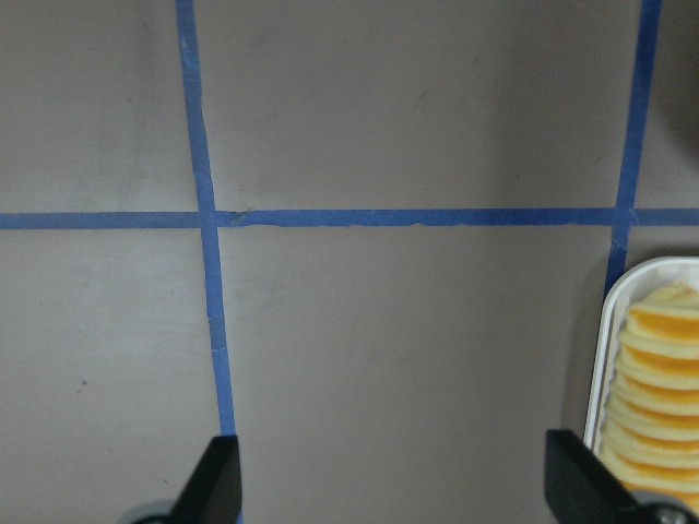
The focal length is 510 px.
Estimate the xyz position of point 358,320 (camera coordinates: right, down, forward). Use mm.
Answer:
(4, 36, 314)

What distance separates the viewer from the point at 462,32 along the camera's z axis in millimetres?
262

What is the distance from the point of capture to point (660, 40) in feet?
0.849

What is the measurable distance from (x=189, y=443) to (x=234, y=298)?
0.375 feet

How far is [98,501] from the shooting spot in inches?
14.45

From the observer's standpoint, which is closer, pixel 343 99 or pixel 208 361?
pixel 343 99

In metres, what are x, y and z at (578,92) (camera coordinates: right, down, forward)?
(0.120, -0.090, 0.268)

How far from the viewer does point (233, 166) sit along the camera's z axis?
0.289 meters

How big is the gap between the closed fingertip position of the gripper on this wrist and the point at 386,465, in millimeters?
202

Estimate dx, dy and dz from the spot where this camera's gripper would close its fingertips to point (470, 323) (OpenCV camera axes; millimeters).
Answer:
(61, -20, 151)

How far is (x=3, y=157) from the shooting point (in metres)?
0.294

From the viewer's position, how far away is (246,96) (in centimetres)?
27.7

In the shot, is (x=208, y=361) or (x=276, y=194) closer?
(x=276, y=194)

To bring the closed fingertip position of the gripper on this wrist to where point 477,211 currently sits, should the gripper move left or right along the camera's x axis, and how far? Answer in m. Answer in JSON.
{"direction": "right", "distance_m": 0.060}

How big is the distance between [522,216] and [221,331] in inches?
7.68

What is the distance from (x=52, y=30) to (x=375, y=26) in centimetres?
17.3

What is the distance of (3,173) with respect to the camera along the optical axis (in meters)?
0.296

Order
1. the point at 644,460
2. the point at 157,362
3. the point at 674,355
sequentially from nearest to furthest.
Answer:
the point at 674,355, the point at 644,460, the point at 157,362

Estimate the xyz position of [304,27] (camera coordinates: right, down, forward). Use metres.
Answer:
(-0.025, -0.123, 0.265)

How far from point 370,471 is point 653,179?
0.828ft

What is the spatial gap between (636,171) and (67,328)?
354 mm

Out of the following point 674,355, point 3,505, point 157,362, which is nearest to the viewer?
point 674,355

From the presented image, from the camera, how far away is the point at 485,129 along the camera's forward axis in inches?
10.88

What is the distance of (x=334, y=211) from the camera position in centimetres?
29.4

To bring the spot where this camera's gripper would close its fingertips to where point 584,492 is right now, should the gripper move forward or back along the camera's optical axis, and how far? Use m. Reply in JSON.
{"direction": "back", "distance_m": 0.040}

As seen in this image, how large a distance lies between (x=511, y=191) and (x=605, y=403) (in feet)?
0.473
